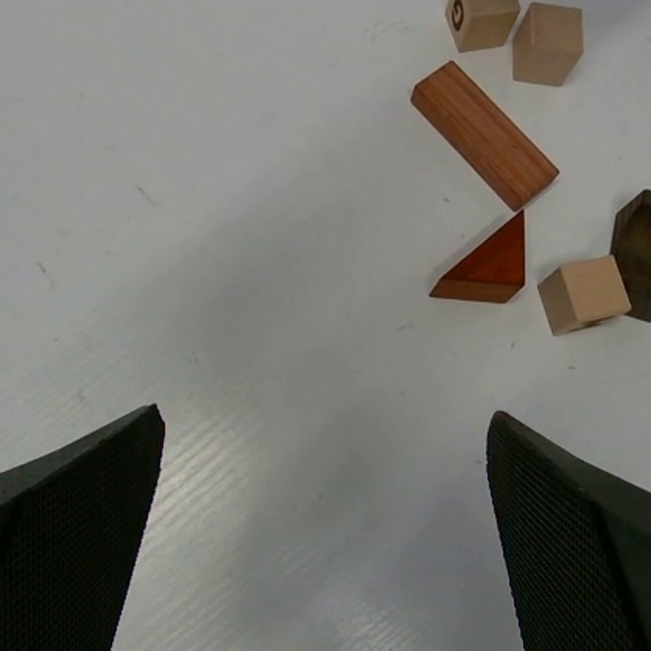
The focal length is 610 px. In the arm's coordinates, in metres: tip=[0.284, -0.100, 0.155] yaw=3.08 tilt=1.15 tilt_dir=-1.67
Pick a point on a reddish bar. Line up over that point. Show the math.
Reddish bar: pixel (482, 133)
Where the gripper would land: (309, 468)
Offset right in the picture ≈ 0.089 m
Offset up in the picture ≈ 0.181 m
Picture right, in the arm's axes = (cos(yaw), sin(yaw)) = (cos(3.08), sin(3.08)) = (-0.998, 0.062)
Picture up, in the arm's axes = (-sin(yaw), cos(yaw)) = (-0.062, -0.998)
Move = offset right × picture right + offset up × picture up = 0.089 × (-0.998, 0.062) + 0.181 × (-0.062, -0.998) = (-0.100, -0.175) m
New position = tip + move = (0.284, -0.100) + (-0.100, -0.175) = (0.184, -0.275) m
Distance to move = √((-0.100)² + (-0.175)²) = 0.202 m
Lined up already (within 0.02 m)? 0.202 ≥ 0.02, so no
